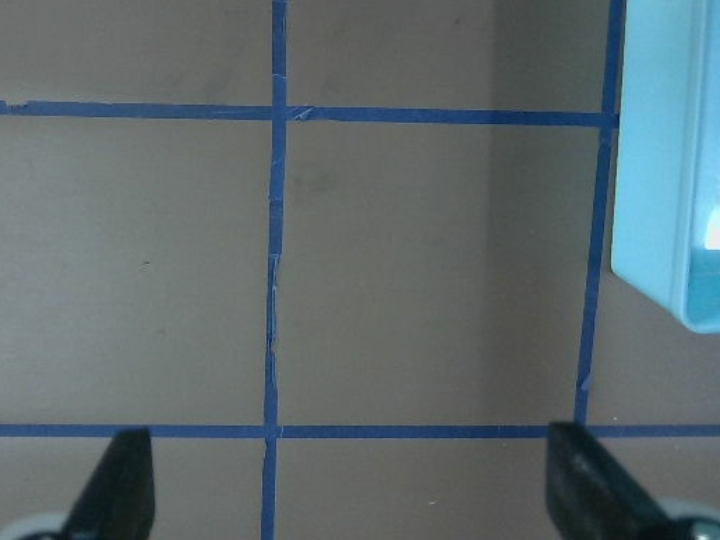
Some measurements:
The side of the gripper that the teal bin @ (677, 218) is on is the right.
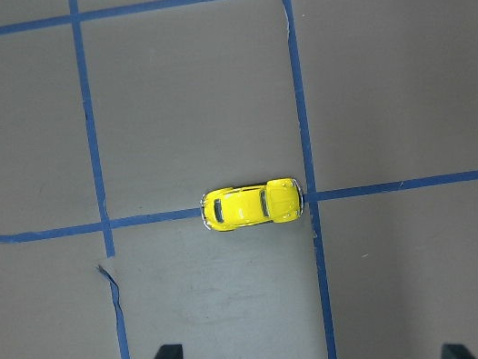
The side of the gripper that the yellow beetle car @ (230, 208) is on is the left.
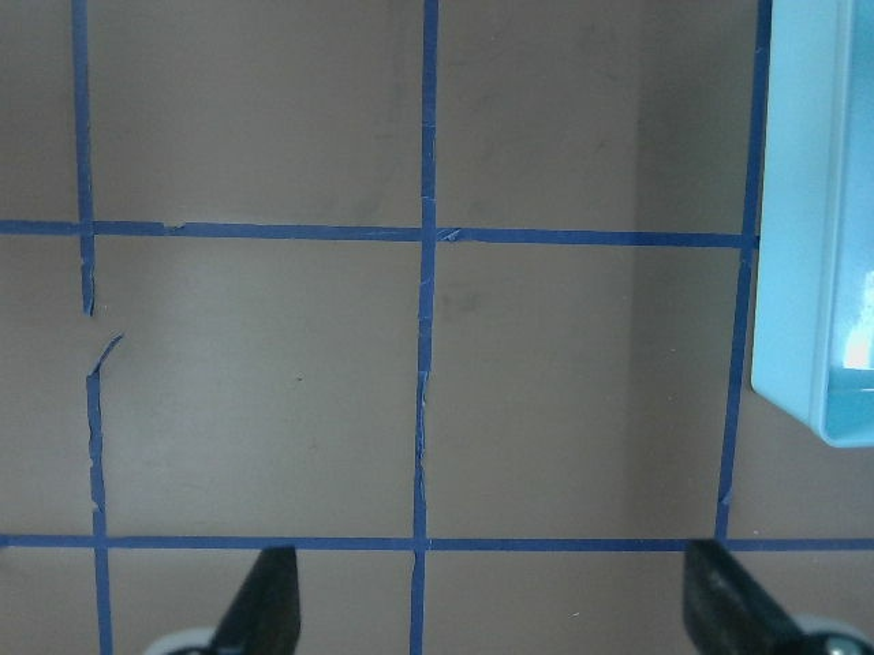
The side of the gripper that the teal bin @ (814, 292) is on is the right.
